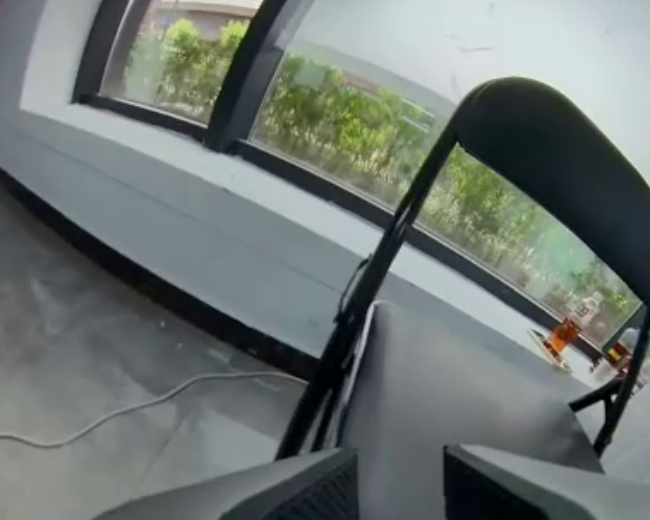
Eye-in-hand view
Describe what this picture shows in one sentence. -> A tilted view shows a black-framed folding chair beside a windowsill, with green shrubs outside, bottles near the glass and a pale cable on the grey floor.
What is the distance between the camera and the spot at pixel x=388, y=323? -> 30.2 cm.
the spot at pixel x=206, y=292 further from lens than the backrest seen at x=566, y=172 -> Yes.
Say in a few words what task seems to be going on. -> Possibly approaching or handling a folding chair
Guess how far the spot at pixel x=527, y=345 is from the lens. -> 44.3 cm.
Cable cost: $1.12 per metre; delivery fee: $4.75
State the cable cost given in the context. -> $1.12 per metre
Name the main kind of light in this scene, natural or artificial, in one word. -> Natural
